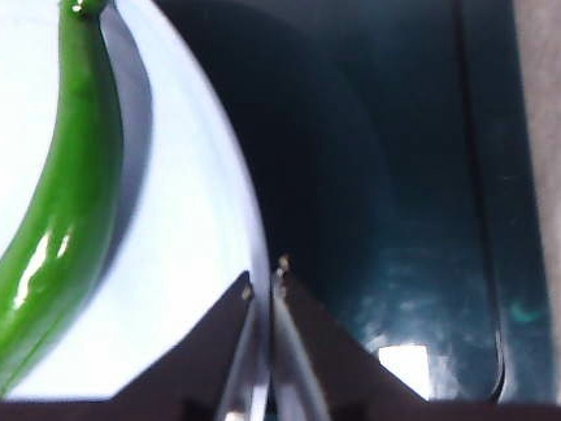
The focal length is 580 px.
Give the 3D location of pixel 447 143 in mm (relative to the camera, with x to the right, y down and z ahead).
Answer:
(44, -18, 155)

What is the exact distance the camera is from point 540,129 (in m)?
0.148

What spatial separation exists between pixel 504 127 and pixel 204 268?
0.083 metres

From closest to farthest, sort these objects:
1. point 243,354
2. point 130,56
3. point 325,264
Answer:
point 243,354, point 130,56, point 325,264

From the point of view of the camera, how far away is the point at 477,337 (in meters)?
0.157

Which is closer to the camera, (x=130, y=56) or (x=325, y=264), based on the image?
(x=130, y=56)

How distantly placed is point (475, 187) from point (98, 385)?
0.392 ft

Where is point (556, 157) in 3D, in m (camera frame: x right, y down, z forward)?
(0.069, -0.013, 0.148)

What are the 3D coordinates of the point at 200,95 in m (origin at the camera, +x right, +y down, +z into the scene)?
(-0.017, -0.024, 0.123)

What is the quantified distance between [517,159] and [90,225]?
10.8 cm

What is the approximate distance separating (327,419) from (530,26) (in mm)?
115

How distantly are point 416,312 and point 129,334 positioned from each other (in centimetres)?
7.9

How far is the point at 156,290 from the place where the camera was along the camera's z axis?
157 millimetres

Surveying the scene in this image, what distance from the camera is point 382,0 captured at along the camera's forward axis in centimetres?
15.8

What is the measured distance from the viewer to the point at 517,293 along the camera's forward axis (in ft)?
0.491

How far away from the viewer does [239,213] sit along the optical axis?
0.125 m

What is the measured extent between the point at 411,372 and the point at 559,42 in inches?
3.71

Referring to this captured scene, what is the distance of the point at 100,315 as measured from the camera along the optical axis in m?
0.169

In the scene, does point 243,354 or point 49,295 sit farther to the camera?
point 49,295

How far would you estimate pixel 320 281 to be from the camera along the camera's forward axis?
173 mm

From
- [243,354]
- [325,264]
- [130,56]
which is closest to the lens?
[243,354]

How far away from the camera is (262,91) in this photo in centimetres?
17.4
